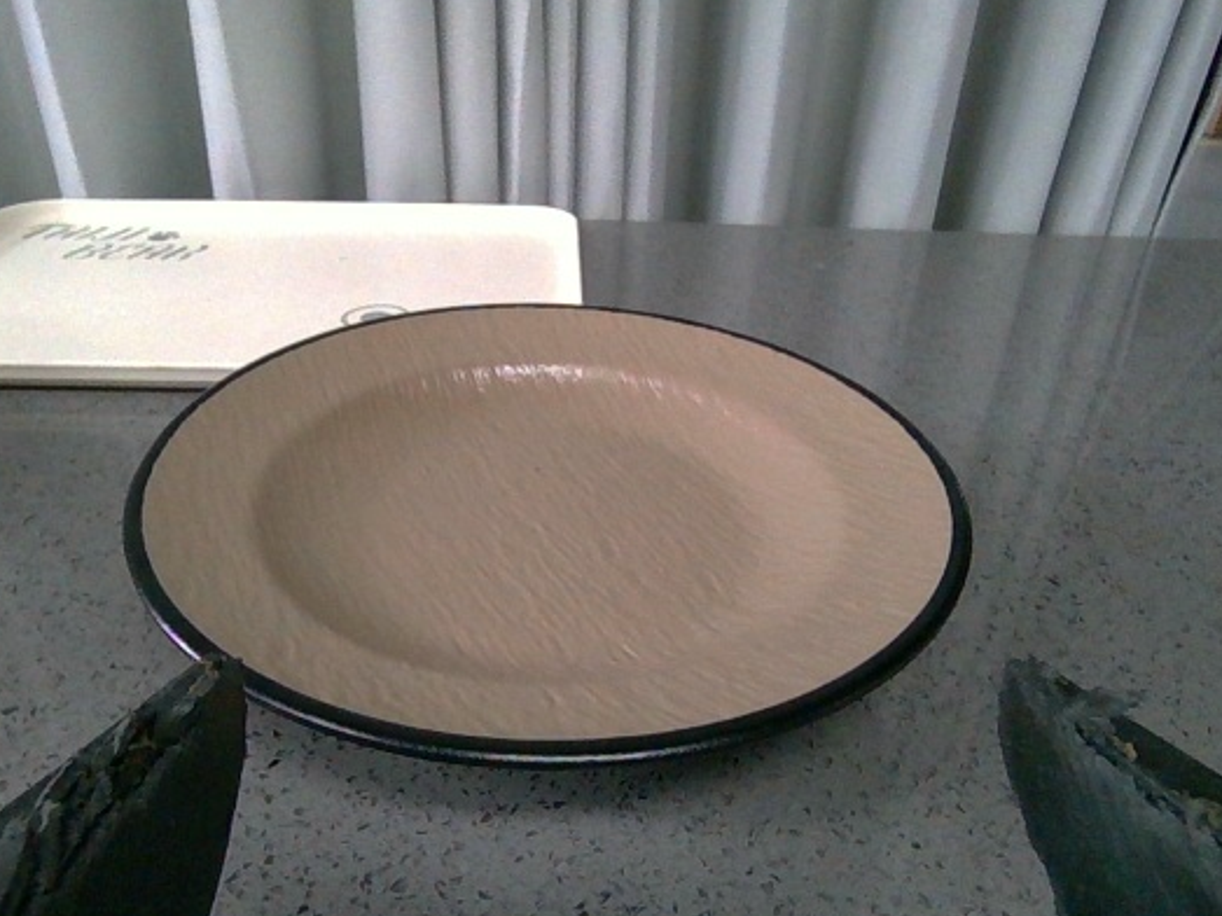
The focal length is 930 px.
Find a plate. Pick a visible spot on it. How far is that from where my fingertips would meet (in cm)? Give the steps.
Where the fingertips would meet: at (599, 685), depth ~ 10.0 cm
Plate: at (491, 533), depth ~ 28.7 cm
Forward = object depth - fingertip depth = 28.7 - 10.0 = 18.7 cm
Right of the fingertips ~ -1.8 cm
Down from the fingertips ~ -0.5 cm
Distance = sqrt(forward**2 + right**2 + down**2) = sqrt(18.7**2 + (-1.8)**2 + (-0.5)**2) = 18.8 cm
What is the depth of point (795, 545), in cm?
26.2
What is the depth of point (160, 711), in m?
0.087
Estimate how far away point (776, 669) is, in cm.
20.1
